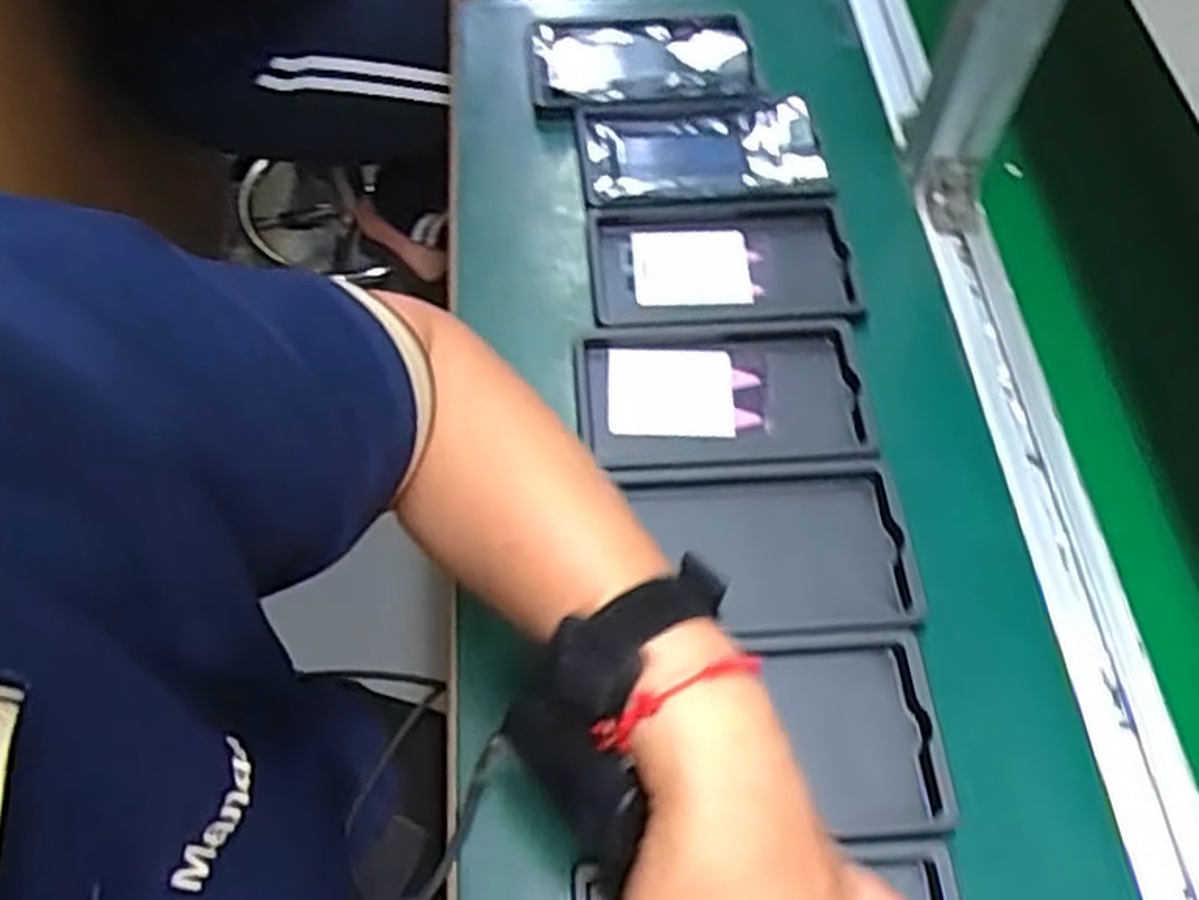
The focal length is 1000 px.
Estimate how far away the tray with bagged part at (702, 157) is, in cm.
65.5
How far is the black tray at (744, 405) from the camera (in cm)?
56.0
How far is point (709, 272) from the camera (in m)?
0.602
